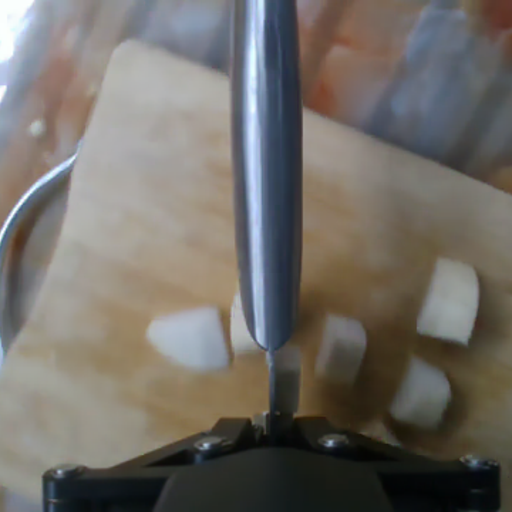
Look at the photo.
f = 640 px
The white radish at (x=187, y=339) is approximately 3.2 centimeters in width.
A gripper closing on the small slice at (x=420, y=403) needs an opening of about 2.2 centimeters.
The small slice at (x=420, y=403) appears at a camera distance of 27.9 centimeters.
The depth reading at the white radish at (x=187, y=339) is 29.8 centimeters.
